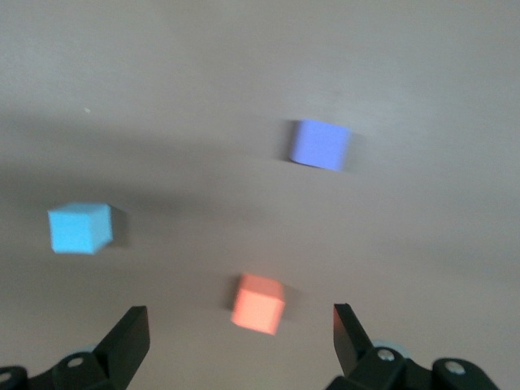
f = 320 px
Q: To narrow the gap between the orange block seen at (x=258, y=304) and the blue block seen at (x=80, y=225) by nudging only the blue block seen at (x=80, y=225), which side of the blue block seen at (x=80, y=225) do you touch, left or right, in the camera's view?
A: left
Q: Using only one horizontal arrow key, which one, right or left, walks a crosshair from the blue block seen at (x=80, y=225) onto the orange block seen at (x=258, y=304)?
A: right
